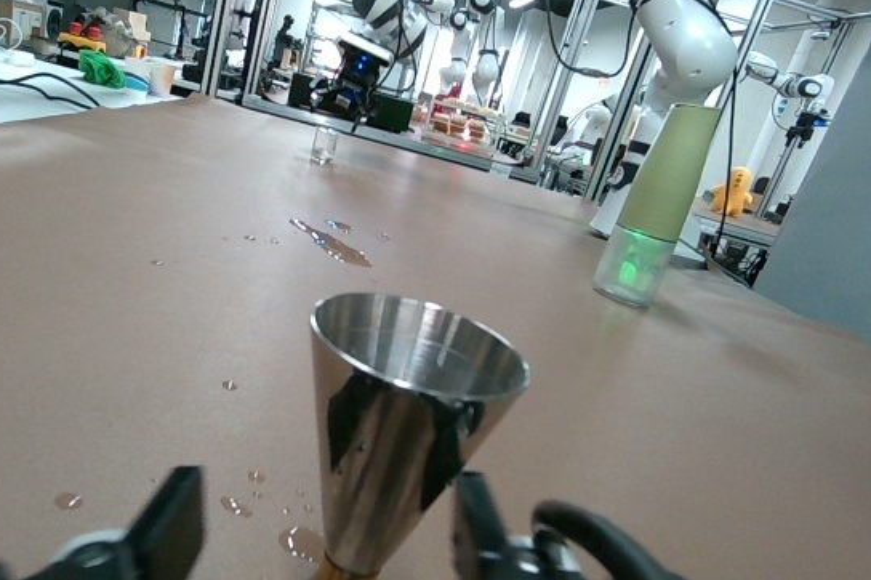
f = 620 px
Query: Give the pixel coordinates of the metal cup.
Result: (415, 426)
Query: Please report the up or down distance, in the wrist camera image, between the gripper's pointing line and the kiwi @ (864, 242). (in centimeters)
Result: no kiwi in view
